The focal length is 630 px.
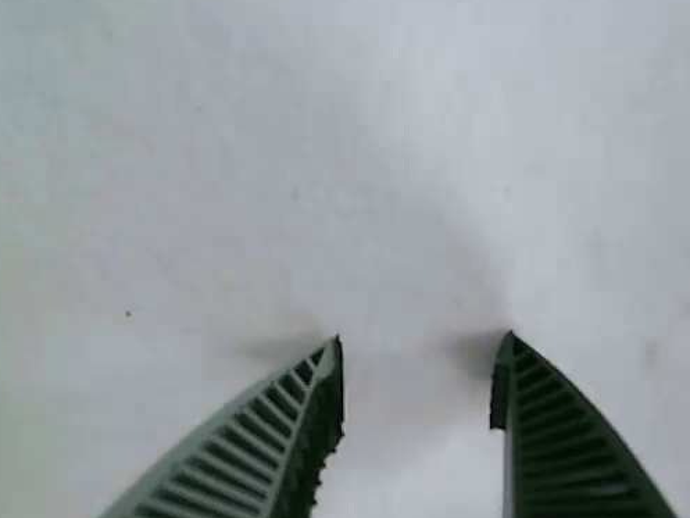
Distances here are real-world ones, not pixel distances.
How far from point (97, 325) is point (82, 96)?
0.043 meters

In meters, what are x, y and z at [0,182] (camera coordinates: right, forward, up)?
(-0.063, 0.118, 0.014)

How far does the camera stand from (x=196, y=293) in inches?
4.79

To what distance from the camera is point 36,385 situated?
12.8cm

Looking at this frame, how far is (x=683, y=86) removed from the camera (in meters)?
0.108

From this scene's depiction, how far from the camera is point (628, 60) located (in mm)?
107

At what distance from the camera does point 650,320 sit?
0.119m

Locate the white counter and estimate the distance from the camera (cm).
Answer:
[353,122], 11.2 cm

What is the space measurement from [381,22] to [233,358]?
0.225ft

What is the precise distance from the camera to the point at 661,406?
0.403ft

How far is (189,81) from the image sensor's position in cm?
11.2

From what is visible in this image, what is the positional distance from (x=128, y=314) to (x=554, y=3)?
0.316 feet

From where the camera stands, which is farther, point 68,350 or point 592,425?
point 68,350

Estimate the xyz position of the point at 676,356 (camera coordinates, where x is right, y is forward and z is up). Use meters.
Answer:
(0.065, 0.120, -0.019)

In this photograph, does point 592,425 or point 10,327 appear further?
point 10,327

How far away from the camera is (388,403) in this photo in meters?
0.125

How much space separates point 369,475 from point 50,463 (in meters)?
0.065
